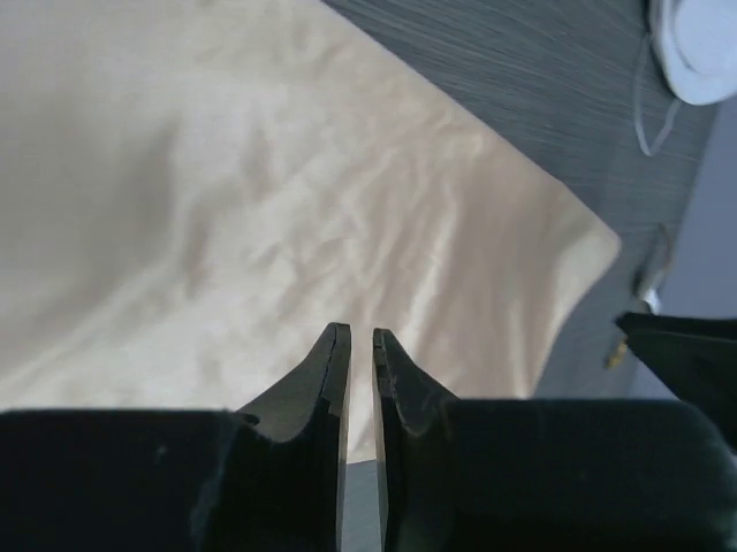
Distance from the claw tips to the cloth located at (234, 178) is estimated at 9.8 cm.
